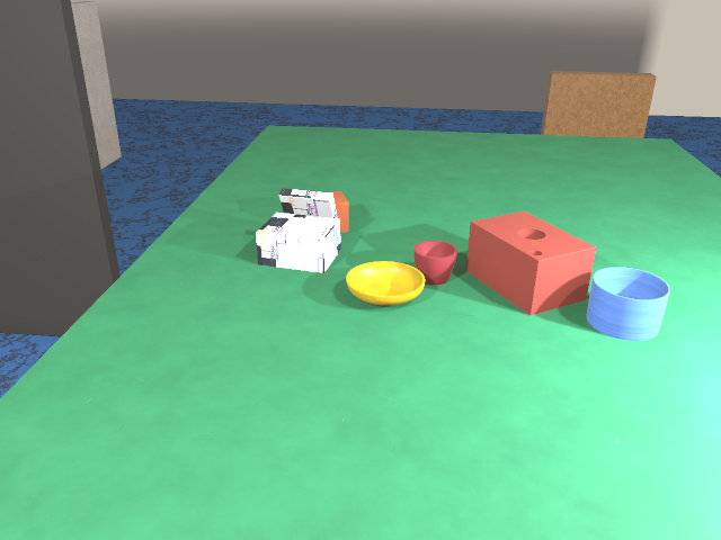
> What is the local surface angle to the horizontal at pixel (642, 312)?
90°
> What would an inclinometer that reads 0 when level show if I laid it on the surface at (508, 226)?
0°
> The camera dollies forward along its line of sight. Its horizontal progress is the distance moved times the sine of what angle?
64°
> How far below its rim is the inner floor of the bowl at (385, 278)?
2 cm
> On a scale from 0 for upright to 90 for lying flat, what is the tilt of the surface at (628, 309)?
0°
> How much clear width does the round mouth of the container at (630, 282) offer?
8 cm
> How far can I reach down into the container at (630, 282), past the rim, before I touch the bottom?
5 cm
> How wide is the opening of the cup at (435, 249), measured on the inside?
5 cm
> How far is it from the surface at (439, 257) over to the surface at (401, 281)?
7 cm
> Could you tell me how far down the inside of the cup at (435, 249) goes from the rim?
4 cm
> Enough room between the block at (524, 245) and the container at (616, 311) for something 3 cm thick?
no
